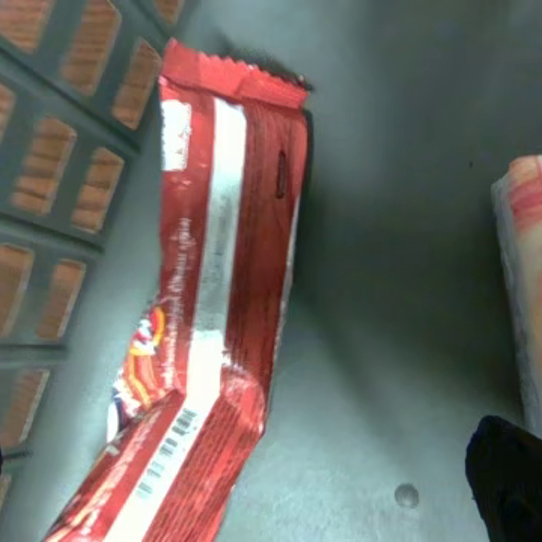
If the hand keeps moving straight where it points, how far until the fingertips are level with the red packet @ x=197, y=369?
The red packet @ x=197, y=369 is 35 mm ahead.
